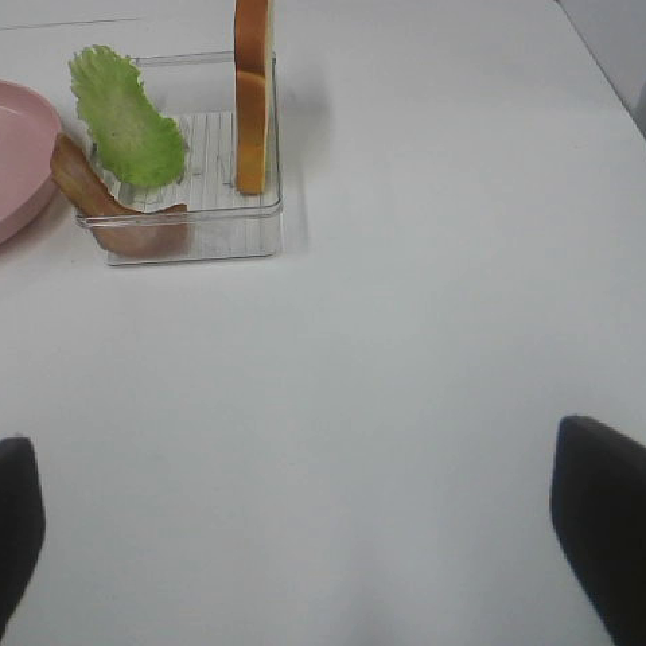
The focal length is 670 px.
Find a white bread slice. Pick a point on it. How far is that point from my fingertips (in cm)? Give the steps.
Where the fingertips would meet: at (287, 473), depth ≈ 12.0 cm
White bread slice: at (252, 27), depth ≈ 39.6 cm
Ahead = object depth - fingertip depth = 39.6 - 12.0 = 27.6 cm
Right of the fingertips ≈ -2.0 cm
Down from the fingertips ≈ -19.0 cm
Total distance = √(ahead² + right² + down²) = √(27.6² + (-2.0)² + (-19.0)²) = 33.6 cm
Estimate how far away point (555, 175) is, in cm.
48.5
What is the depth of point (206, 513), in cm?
33.8
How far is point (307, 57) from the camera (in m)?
0.602
